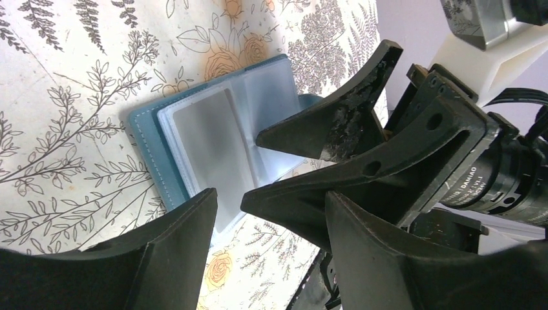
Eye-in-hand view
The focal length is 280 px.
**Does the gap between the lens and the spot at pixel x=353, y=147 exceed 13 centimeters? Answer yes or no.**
Yes

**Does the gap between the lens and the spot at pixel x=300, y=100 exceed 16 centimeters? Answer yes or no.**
Yes

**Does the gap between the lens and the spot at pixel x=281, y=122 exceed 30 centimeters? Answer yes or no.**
No

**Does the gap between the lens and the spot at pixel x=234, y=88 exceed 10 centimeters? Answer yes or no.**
Yes

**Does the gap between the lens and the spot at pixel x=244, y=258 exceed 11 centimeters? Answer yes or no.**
Yes

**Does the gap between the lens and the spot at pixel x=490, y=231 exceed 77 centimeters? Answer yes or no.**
No

